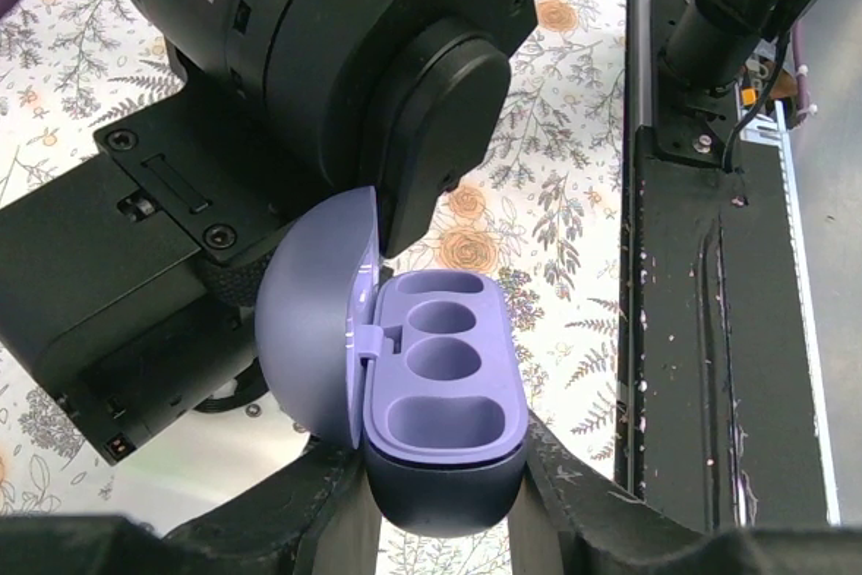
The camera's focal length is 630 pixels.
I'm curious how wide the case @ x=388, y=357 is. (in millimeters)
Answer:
57 millimetres
